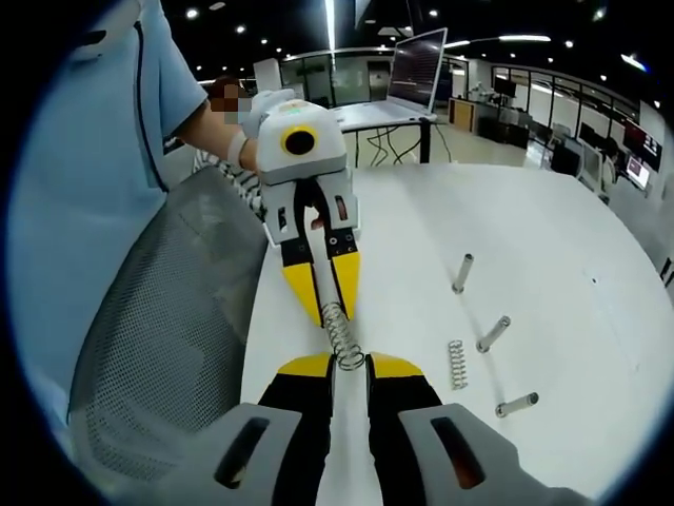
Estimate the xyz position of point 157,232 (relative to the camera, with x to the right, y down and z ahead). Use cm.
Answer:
(-23.1, -3.1, 20.1)

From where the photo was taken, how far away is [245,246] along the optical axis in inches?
13.31

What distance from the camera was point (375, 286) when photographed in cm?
28.6

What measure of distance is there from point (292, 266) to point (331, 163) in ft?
0.30

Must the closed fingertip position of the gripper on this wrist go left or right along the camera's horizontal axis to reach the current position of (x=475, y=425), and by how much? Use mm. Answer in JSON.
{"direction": "right", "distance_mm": 35}

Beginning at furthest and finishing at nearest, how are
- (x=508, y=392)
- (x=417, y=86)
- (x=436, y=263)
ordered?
(x=417, y=86) > (x=436, y=263) > (x=508, y=392)

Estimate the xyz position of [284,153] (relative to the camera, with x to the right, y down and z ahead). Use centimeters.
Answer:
(-4.7, -8.1, 15.5)

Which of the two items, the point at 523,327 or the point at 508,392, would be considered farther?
the point at 523,327

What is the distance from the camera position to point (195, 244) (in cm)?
25.3

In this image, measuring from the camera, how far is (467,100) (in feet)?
11.05

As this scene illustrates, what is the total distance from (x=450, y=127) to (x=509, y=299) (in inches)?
207.80

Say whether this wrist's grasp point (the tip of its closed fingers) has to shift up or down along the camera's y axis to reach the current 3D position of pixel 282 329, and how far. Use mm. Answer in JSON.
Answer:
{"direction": "down", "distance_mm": 25}

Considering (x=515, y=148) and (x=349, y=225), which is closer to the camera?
(x=349, y=225)

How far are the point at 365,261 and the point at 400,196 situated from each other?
0.20 meters

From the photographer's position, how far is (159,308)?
17.6 centimetres

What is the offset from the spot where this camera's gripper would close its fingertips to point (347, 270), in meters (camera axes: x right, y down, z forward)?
(-0.003, -0.053, 0.034)

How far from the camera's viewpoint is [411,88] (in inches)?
18.34

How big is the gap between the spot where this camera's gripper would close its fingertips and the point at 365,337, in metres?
0.11

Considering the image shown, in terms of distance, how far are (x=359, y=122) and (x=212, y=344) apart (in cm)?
50.5

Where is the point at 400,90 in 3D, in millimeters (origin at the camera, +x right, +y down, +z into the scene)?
(169, -515, 530)

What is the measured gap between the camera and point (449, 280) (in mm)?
277

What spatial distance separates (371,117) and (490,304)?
485 mm

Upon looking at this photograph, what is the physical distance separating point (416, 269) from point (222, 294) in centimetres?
27.1

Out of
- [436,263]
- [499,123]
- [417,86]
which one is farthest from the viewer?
[499,123]

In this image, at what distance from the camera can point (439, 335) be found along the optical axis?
0.22m

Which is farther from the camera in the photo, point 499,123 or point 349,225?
point 499,123

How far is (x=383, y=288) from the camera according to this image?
0.925 ft
